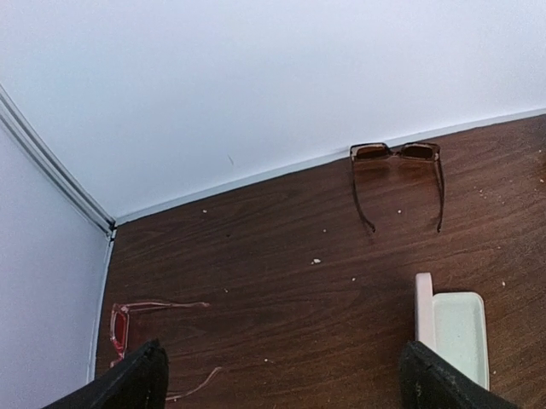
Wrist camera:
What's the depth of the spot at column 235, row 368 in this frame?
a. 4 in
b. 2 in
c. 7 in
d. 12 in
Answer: d
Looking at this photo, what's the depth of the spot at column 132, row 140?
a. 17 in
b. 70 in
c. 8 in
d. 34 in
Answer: a
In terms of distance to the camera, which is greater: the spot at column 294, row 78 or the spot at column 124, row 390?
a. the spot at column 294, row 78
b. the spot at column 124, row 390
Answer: a
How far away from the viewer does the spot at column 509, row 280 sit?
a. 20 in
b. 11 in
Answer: b
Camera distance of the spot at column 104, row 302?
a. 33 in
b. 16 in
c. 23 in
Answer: b
